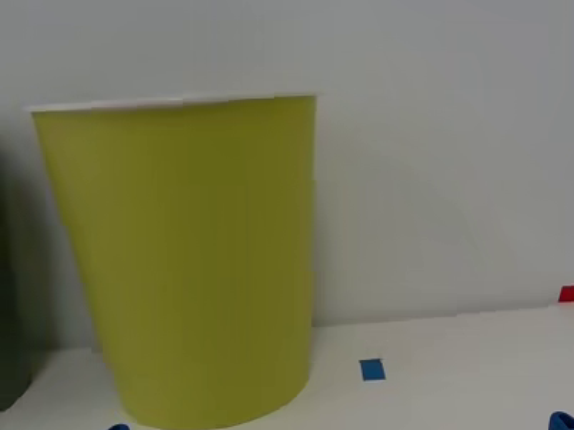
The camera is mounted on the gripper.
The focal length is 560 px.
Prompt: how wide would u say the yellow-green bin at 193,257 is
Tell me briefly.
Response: 6.4 inches

